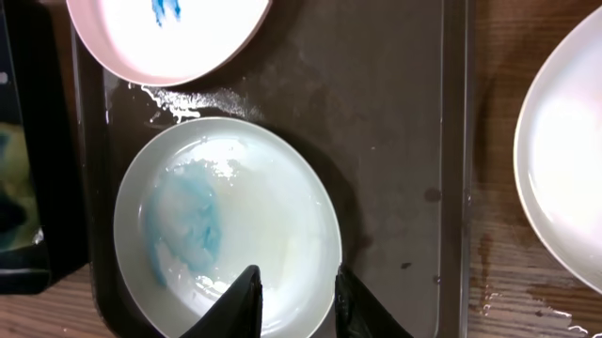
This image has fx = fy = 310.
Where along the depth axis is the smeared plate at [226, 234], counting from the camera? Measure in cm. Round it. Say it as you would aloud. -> Twenty-four centimetres
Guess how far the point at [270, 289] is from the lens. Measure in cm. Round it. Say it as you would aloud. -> Twenty-three centimetres
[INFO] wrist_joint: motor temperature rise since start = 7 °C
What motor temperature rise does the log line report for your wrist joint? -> The log reports a rise of 7 °C.
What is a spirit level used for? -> A spirit level is used to check whether a surface is perfectly horizontal or vertical.
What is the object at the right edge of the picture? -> It is a white plate, only partly in view.
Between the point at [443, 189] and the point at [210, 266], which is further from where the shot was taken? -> The point at [210, 266]
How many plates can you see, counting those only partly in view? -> You can see three plates.
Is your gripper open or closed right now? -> It is open.
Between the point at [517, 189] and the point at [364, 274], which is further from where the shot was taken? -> The point at [364, 274]
